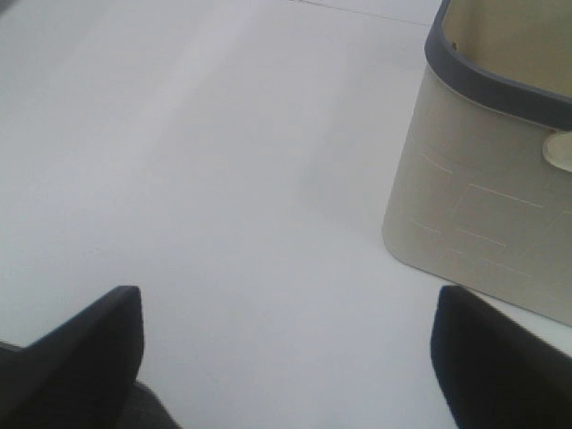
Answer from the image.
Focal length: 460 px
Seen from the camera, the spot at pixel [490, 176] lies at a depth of 298 mm.
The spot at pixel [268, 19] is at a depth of 657 mm.
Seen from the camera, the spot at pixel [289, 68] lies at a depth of 592 mm.
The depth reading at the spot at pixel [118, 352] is 105 mm.
